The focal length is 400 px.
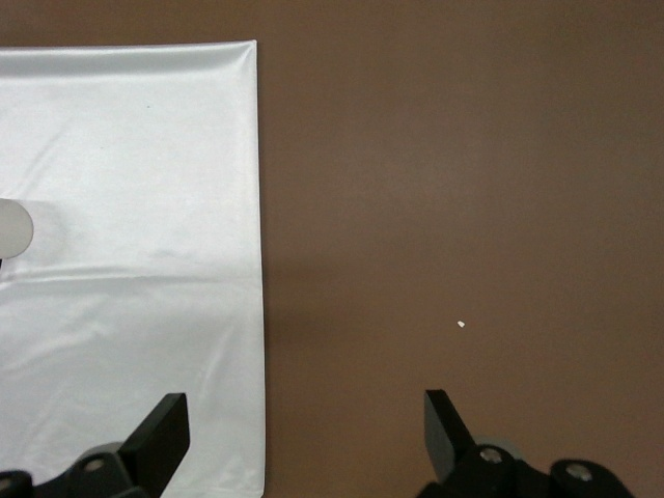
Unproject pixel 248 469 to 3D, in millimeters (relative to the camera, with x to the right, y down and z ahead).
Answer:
(-133, 338, 616)

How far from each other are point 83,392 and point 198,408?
0.590 ft

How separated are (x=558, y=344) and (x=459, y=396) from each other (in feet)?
0.548

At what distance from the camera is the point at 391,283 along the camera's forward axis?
23.25 inches

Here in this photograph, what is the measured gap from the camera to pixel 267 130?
574 millimetres

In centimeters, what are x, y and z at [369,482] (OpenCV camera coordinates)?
(5.5, 36.1, 62.0)

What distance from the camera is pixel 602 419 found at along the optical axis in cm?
60.3

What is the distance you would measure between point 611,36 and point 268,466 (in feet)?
2.634

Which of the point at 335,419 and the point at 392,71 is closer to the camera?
the point at 392,71

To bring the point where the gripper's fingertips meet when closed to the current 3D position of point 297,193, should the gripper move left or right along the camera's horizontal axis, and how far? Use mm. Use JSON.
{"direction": "left", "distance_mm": 43}

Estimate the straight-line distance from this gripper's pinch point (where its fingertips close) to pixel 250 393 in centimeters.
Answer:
48.5

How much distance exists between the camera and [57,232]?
1.935 feet

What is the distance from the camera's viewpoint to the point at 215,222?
58.6 cm

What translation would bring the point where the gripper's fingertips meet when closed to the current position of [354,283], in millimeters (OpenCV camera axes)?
(40, -11, 428)

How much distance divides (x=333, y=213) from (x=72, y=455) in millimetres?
555

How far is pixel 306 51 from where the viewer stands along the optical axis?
1.848ft

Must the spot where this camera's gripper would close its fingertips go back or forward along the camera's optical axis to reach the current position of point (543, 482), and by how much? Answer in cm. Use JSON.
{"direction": "back", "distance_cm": 6.4}

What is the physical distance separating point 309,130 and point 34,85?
40.0 centimetres

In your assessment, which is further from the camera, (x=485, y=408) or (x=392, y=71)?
(x=485, y=408)

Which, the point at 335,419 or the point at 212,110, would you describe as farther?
the point at 335,419

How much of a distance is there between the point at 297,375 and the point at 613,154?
56.1 centimetres

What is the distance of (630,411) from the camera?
601 mm

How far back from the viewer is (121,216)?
587 millimetres

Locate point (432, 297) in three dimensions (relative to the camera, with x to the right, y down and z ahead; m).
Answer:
(0.144, 0.069, 0.591)

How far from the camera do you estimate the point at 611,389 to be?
59.8 centimetres
